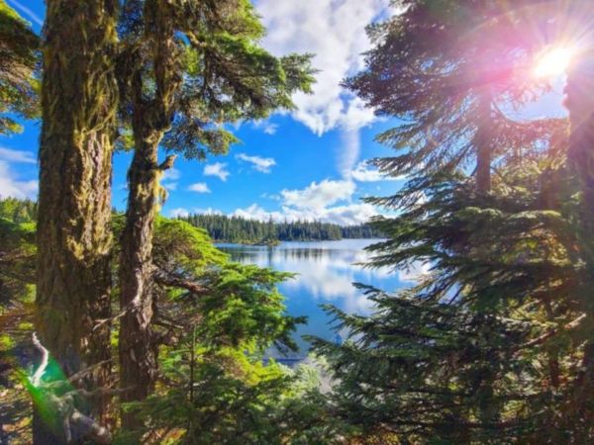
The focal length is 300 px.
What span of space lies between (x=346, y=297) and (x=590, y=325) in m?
28.4

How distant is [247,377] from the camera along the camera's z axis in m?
4.73

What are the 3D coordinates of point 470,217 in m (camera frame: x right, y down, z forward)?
(1.48, -0.05, 2.60)

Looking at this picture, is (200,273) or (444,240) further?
(200,273)

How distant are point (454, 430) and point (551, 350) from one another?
4.00ft

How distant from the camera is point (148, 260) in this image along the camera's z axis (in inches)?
163

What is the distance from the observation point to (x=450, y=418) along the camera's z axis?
2990 millimetres

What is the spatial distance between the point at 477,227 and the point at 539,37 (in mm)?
2888

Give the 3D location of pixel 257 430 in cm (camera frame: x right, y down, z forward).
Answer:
(-28, 151, 221)

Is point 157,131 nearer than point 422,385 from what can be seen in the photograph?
No

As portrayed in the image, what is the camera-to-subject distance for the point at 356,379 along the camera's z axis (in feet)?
9.88

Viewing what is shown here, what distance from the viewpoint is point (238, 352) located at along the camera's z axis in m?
4.40

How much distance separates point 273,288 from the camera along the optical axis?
4.06 metres

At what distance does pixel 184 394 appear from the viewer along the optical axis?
2.35 metres

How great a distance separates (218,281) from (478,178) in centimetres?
505

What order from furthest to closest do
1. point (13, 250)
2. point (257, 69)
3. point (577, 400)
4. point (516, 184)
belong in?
1. point (13, 250)
2. point (257, 69)
3. point (516, 184)
4. point (577, 400)

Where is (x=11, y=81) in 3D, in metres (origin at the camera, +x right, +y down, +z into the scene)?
(-5.14, -2.54, 5.49)

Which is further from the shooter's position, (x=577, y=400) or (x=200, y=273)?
(x=200, y=273)

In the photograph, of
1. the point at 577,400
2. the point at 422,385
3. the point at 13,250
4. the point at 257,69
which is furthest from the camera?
the point at 13,250

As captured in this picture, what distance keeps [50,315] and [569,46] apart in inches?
233

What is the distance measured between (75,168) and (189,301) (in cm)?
243

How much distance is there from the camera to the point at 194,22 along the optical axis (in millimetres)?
4332

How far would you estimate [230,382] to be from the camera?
2.41m
